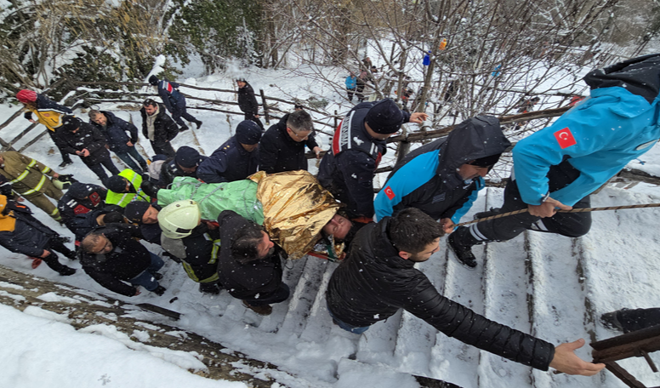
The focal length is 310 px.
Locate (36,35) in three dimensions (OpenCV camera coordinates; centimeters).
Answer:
(-762, -411, 791)

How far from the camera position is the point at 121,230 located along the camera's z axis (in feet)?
10.3

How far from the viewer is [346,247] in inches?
117

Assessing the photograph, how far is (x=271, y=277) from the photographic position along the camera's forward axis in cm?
262

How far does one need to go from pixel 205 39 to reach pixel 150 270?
1279 cm

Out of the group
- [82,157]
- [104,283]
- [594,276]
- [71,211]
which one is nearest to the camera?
[594,276]

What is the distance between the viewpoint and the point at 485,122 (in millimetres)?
1996

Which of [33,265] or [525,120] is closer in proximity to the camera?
[525,120]

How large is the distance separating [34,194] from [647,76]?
6506mm

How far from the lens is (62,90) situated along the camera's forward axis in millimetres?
8524

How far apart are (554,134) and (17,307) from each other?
3663 millimetres

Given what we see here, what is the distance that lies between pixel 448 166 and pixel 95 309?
121 inches

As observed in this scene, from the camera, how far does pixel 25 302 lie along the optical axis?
2.29 meters

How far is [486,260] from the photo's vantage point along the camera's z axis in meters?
2.85

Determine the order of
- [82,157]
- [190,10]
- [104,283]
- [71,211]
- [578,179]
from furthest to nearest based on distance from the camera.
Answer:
[190,10], [82,157], [71,211], [104,283], [578,179]

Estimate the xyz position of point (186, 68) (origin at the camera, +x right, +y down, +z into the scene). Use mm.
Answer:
(-6702, -5864, 14294)

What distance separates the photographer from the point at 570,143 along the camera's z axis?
1733 mm

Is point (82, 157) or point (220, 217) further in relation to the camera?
point (82, 157)

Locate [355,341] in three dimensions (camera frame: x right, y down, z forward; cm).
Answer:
(22, 126, 265)

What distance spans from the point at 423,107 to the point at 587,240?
3.66 meters

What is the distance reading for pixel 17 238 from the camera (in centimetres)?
357

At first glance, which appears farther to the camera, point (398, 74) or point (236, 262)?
point (398, 74)

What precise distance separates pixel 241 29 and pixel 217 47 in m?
1.35
